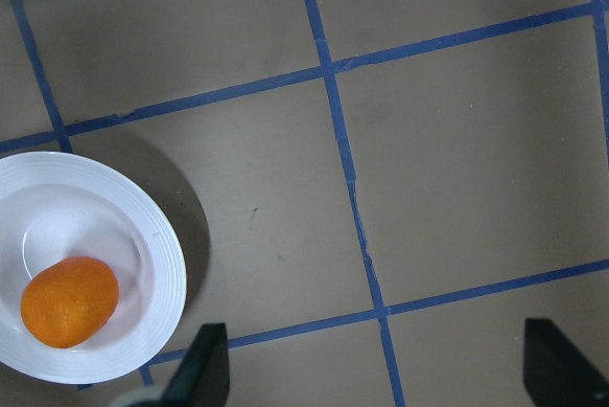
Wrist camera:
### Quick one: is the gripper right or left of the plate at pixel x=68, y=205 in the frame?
right

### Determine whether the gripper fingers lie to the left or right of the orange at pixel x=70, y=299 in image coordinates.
right

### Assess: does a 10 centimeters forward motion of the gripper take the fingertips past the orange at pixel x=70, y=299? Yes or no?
no

